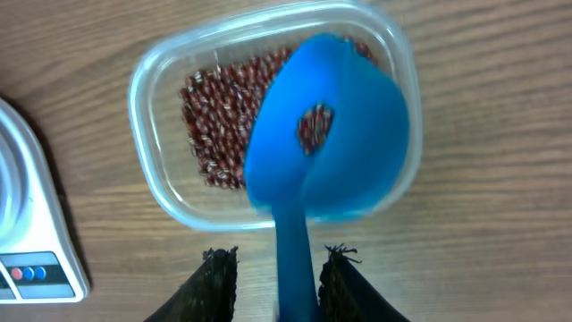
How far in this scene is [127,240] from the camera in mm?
277

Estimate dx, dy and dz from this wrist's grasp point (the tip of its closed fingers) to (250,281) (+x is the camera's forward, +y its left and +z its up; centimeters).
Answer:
(17.0, 3.0, -7.6)

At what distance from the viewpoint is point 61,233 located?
26.8cm

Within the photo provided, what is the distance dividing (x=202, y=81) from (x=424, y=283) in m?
0.235

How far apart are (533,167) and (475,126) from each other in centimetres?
5.1

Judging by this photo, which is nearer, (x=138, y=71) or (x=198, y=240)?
(x=138, y=71)

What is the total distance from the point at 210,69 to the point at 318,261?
177 millimetres

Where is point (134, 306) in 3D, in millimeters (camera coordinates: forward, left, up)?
(294, 152, -150)

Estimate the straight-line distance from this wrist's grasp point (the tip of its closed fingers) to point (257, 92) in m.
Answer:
0.127

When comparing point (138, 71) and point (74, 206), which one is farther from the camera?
point (74, 206)

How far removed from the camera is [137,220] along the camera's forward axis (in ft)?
0.887

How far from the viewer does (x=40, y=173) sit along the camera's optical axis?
255mm

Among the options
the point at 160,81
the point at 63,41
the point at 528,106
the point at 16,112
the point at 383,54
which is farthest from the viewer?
the point at 16,112

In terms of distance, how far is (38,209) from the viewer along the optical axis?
0.259 metres

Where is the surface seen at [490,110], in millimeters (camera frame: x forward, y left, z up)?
(203, -146, 35)

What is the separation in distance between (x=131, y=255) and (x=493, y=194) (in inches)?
12.55

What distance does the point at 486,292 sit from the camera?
0.758 feet

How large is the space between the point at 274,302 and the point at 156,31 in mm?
254

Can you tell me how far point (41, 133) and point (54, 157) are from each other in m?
0.025

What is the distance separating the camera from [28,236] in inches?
10.53

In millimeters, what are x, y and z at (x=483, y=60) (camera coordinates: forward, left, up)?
(197, -137, 68)

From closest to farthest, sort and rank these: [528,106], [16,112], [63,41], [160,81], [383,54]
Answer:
[383,54], [160,81], [528,106], [63,41], [16,112]

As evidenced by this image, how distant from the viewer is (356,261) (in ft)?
0.800

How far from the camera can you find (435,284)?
9.33 inches

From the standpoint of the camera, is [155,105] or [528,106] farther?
[528,106]

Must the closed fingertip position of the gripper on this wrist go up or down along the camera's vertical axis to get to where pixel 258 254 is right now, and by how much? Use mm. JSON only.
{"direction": "down", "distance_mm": 49}

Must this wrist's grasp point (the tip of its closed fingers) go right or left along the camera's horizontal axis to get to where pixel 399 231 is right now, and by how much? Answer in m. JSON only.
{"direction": "right", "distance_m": 0.094}
